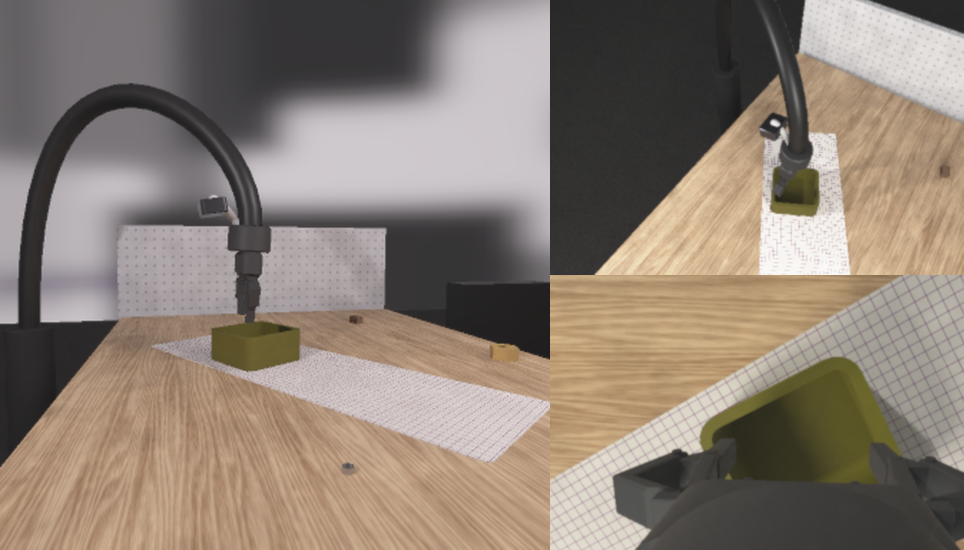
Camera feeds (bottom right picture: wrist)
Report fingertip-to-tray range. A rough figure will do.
7 cm.

